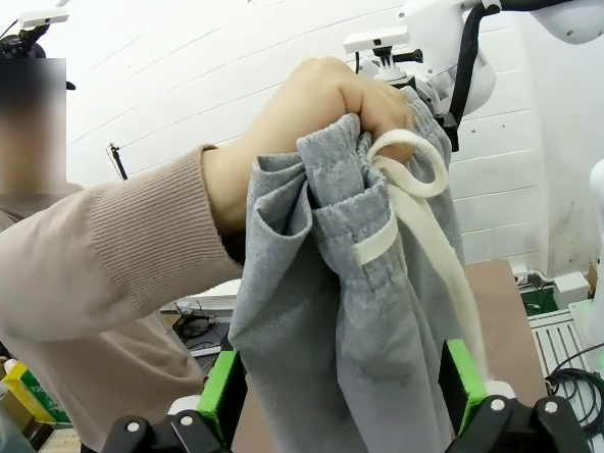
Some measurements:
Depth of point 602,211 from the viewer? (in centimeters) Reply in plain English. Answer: Along the camera's viewing axis, point 602,211 is 54.1 cm out.
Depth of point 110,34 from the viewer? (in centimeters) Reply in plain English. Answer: Along the camera's viewing axis, point 110,34 is 173.7 cm out.
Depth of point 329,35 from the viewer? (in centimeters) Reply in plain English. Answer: Along the camera's viewing axis, point 329,35 is 153.3 cm out.
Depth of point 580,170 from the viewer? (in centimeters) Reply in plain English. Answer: Along the camera's viewing axis, point 580,170 is 140.0 cm out.
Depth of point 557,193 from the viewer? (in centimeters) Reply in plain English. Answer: Along the camera's viewing axis, point 557,193 is 148.1 cm out.
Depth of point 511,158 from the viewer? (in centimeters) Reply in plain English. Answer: Along the camera's viewing axis, point 511,158 is 150.3 cm out.
